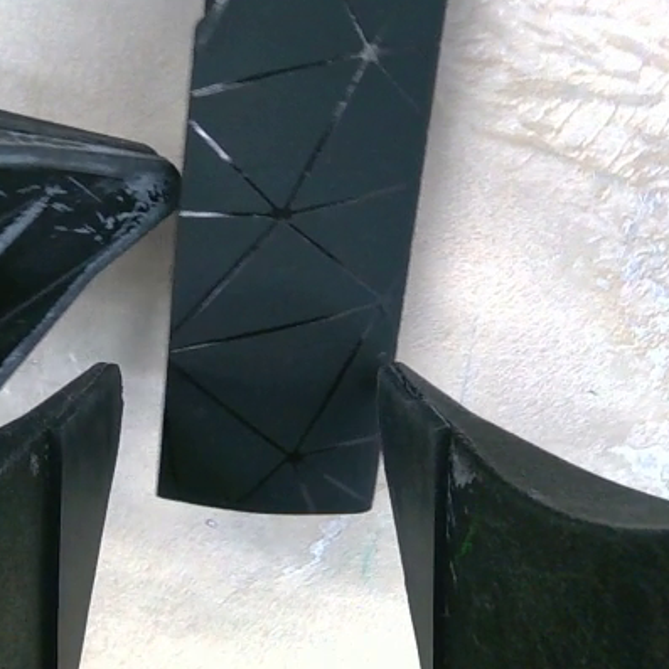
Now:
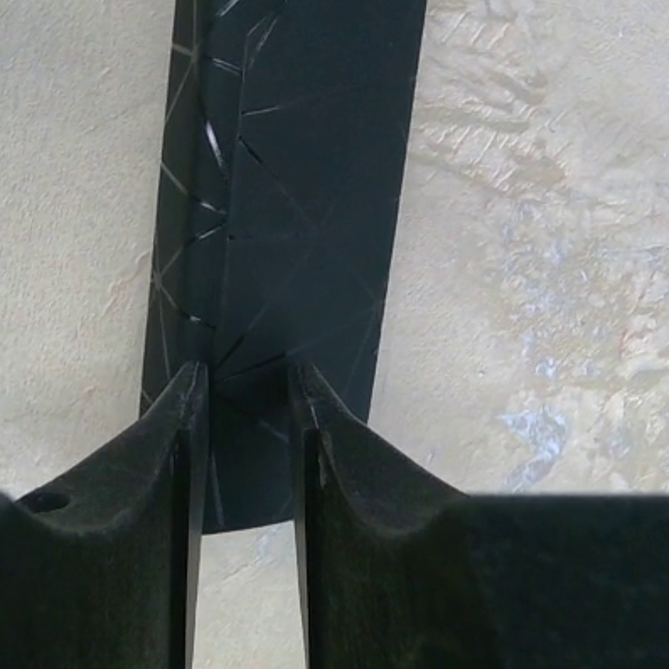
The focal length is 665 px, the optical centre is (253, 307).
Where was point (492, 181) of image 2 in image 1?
[610, 165]
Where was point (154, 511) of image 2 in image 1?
on the gripper
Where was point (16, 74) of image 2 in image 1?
[83, 64]
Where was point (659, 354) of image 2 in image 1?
out of view
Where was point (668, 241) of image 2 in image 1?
out of view
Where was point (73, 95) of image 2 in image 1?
[134, 80]
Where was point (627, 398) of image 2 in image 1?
out of view
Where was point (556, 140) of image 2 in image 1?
out of view
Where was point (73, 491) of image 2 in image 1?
on the gripper
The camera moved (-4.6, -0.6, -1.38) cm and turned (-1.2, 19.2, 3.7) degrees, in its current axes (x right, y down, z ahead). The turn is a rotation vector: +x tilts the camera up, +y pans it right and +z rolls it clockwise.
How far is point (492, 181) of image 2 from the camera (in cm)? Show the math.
In image 1: (610, 165)
Lens distortion: small
With the camera's turn undone = (610, 165) rotated by (1.2, -19.2, -3.7) degrees = (351, 152)
Shift in x = 351 - 492 = -141 px
Pixels from centre = 351 - 253 = 98 px
Depth = (focal length * move right - pixels from centre * move ahead) / shift = (665 * (-4.6) - 98 * (-1.38)) / (-141) = (-3059 - (-135.24)) / (-141) = -2923.76 / (-141) = 20.7 cm
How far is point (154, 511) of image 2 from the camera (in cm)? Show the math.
In image 1: it moves with the camera, so can't triangulate
Depth ≈ 7.7 cm
